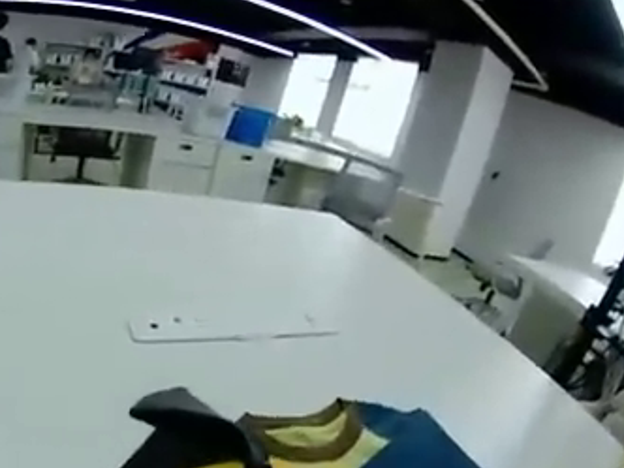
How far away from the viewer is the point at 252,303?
0.563 m

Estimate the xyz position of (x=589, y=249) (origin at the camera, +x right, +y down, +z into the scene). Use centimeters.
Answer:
(330.6, 2.3, 385.4)

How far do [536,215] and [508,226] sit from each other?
16.80 inches

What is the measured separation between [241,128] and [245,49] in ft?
16.445

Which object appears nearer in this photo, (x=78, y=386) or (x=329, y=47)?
(x=78, y=386)

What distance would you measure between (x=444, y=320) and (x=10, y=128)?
2138 mm

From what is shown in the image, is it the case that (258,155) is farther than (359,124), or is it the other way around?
(359,124)

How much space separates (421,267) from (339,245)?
3.264 m

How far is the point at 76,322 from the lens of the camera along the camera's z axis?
1.246 feet

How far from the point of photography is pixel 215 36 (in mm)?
6470

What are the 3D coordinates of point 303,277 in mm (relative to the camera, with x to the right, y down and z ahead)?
(-15, 79, 723)

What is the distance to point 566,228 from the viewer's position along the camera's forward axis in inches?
161.42

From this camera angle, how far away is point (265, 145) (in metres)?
2.806

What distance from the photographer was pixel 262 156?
2.578 m

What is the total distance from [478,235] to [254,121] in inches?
141.84

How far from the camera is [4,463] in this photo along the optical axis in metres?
0.188

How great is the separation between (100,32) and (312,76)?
3774mm

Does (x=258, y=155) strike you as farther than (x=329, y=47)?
No

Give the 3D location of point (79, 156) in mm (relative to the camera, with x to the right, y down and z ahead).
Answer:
(-1783, -673, 2699)

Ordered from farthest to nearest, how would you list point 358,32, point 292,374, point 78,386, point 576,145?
point 358,32
point 576,145
point 292,374
point 78,386

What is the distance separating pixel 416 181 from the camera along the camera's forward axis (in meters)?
4.592

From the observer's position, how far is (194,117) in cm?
237.7

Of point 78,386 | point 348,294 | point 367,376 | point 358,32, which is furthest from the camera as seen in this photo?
point 358,32
